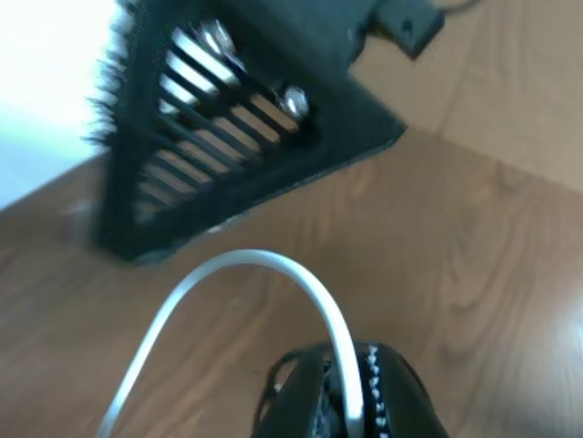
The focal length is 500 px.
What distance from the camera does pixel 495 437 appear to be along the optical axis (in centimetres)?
48.1

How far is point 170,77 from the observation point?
0.348 ft

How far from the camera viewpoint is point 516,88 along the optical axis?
31.52 inches

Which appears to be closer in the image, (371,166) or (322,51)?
(322,51)

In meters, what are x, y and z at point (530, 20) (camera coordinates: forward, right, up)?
(0.730, 0.376, 0.312)

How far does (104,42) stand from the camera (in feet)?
2.182

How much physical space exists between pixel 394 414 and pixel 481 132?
2.936 feet

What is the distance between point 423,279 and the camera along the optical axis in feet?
2.081

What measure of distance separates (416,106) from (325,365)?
882mm

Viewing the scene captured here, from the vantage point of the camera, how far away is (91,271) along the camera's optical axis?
0.581 meters

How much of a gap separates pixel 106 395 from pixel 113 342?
0.189 ft

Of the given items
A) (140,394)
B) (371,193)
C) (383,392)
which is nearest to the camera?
(383,392)

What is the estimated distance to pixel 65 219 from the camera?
635mm

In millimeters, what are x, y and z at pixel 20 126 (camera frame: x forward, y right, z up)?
(609, -310, 108)

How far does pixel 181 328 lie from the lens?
539 mm

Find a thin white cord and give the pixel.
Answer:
(247,256)

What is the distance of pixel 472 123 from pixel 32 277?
0.719m
